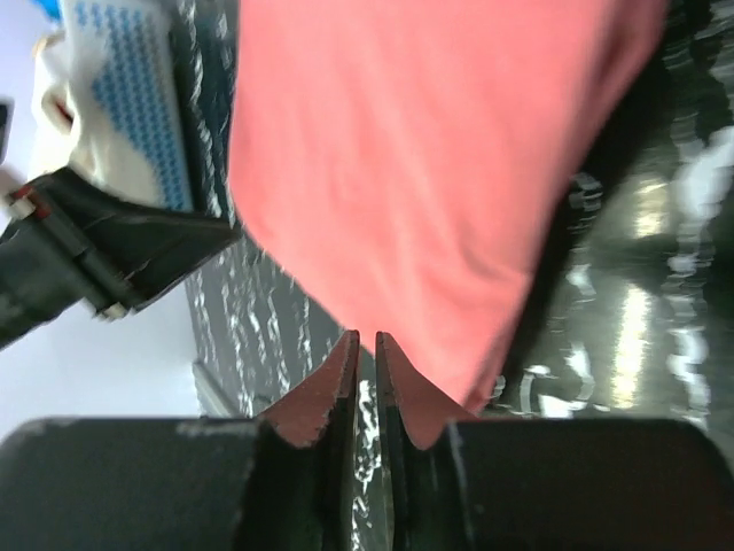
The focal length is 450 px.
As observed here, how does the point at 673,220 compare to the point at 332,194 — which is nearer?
the point at 673,220

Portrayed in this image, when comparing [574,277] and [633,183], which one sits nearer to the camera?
[633,183]

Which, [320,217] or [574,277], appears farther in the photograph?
[320,217]

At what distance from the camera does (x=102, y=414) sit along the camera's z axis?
0.793m

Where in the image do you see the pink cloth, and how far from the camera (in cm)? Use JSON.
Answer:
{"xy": [426, 149], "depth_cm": 18.1}

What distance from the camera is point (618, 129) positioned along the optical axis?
14.6 centimetres

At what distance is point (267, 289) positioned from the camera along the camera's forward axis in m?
0.442

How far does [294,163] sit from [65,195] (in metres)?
0.141

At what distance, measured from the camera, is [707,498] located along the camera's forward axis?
0.100 feet

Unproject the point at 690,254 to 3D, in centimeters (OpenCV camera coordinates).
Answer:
(9.8, -0.8, 13.7)

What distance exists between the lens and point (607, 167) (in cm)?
15.1

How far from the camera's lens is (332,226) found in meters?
0.249

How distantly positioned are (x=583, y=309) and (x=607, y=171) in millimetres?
52

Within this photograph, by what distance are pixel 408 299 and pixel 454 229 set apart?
1.94 inches

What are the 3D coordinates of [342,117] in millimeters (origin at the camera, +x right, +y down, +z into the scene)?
(-14, -79, 217)

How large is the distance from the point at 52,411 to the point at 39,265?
617 mm

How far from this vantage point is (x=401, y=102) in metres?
0.184

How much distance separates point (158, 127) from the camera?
20.71 inches
